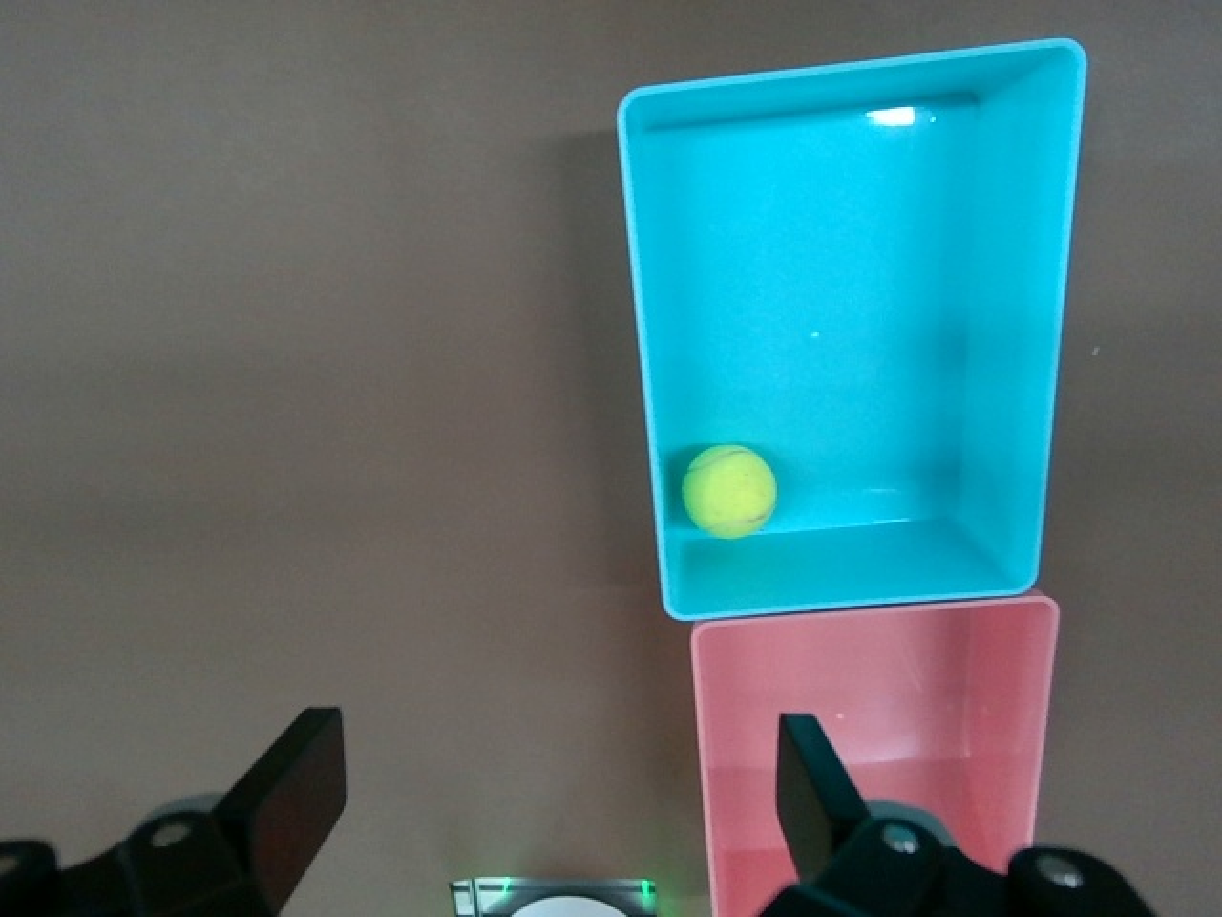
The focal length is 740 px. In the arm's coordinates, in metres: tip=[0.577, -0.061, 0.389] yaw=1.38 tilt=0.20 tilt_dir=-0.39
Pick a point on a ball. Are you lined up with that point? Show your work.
Ball: at (728, 493)
Spot straight below the gripper: (615, 376)
Error right in the picture ≈ 0.077 m
Error up in the picture ≈ -0.070 m
Picture right, in the arm's axes = (cos(yaw), sin(yaw)) = (cos(1.38), sin(1.38)) = (0.190, 0.982)
Picture up, in the arm's axes = (-sin(yaw), cos(yaw)) = (-0.982, 0.190)
Move = error right × picture right + error up × picture up = 0.077 × (0.190, 0.982) + (-0.070) × (-0.982, 0.190) = (0.083, 0.062) m
Goal = tip + move = (0.577, -0.061) + (0.083, 0.062) = (0.660, 0.001) m
Distance to move = √(0.083² + 0.062²) = 0.104 m
Lined up (within 0.02 m)? 0.104 ≥ 0.02, so no
